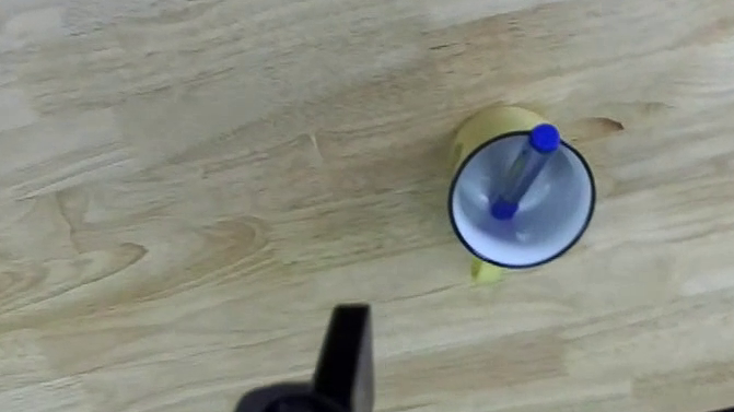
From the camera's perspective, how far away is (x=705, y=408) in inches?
26.65

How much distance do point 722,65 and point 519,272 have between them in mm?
217

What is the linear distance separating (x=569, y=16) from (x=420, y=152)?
0.143 m

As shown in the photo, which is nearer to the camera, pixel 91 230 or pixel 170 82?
pixel 170 82

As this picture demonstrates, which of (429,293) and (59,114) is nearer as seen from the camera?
(59,114)

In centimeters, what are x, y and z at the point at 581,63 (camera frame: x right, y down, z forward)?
(15.4, -10.2, 56.7)

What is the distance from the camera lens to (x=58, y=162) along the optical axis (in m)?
0.604

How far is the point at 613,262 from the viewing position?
0.625 metres

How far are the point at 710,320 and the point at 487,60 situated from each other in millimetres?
293

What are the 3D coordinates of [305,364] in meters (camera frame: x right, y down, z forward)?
(-0.050, 0.132, 0.665)

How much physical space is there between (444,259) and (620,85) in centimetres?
18.7

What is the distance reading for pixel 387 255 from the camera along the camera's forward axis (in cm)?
62.7

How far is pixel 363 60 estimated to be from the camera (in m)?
0.571

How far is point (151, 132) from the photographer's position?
23.40 inches

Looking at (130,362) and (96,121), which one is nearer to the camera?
(96,121)

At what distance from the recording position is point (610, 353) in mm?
657

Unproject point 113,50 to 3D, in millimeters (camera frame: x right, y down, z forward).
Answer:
(-172, -106, 573)

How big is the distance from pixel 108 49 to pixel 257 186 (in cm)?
13.6

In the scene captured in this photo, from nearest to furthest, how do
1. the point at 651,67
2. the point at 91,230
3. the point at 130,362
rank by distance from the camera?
the point at 651,67
the point at 91,230
the point at 130,362

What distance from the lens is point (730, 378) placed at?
2.180 feet

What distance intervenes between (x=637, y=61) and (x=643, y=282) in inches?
7.13

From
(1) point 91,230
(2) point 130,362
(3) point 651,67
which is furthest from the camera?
(2) point 130,362

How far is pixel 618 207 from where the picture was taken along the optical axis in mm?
608
